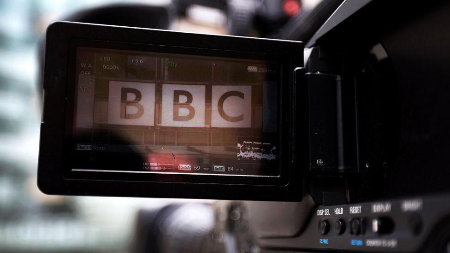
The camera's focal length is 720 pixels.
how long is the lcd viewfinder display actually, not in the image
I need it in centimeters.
Roughly 8.1 cm at its longest.
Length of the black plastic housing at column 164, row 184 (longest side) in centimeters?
My estimate is 10.2 cm.
